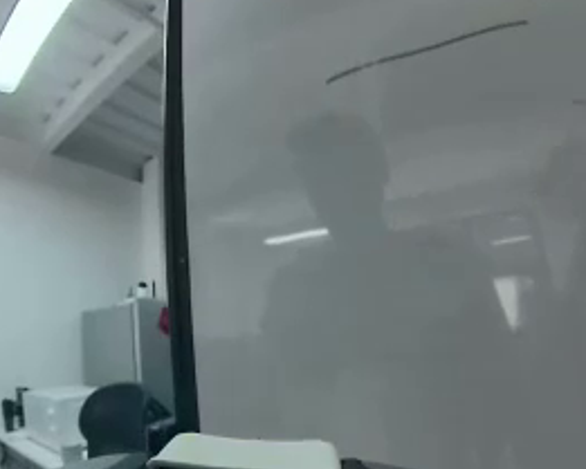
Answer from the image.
distance camera pixel (113,124)
Measure in metres. Number only.
2.59
how far between pixel (174,279) and pixel (290,272)
Measure in metres. Number only.
0.09
Give an estimate of the distance between pixel (111,155) and pixel (3,189). Measure in metres. Number only.
1.06
Pixel (113,124) is how far from pixel (68,207)? Measure in metres. Number only.
0.79
What's the depth of pixel (111,155) in this frame? Measure in metres. Number only.
2.84
